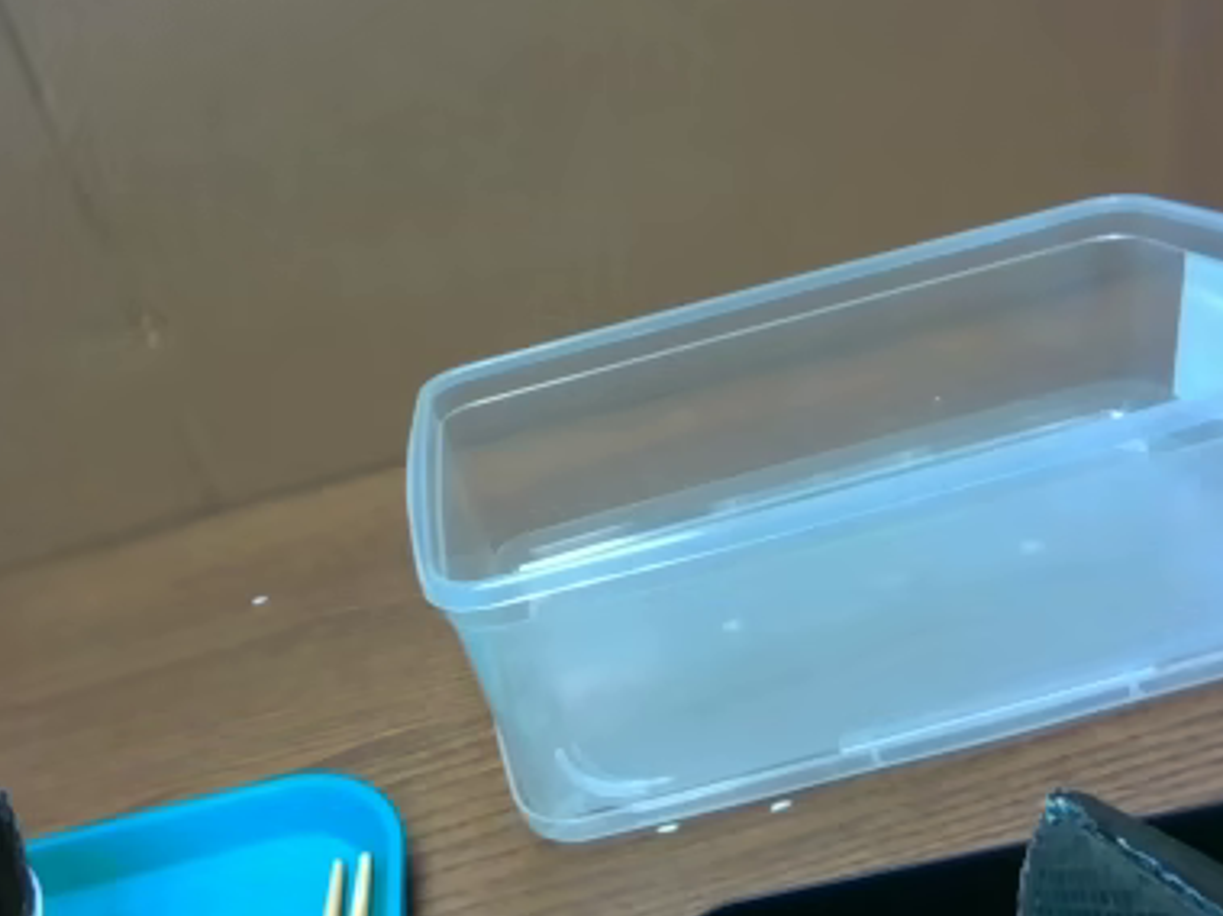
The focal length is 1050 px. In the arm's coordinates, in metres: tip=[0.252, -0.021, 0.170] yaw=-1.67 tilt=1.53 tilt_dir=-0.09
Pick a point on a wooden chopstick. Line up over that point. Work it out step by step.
Wooden chopstick: pixel (330, 911)
Going straight down, the gripper lands: below the image
Offset right in the image: about -0.110 m
Offset up in the image: about 0.162 m
Image right, in the arm's axes = (cos(yaw), sin(yaw)) = (cos(-1.67), sin(-1.67)) = (-0.099, -0.995)
Image up, in the arm's axes = (-sin(yaw), cos(yaw)) = (0.995, -0.099)
Move = offset right * image right + offset up * image up = -0.110 * (-0.099, -0.995) + 0.162 * (0.995, -0.099) = (0.172, 0.093) m
Goal = tip + move = (0.252, -0.021) + (0.172, 0.093) = (0.424, 0.072) m
Distance to move = sqrt(0.172^2 + 0.093^2) = 0.196 m
Lined up before the move (within 0.02 m)? 0.196 >= 0.02, so no
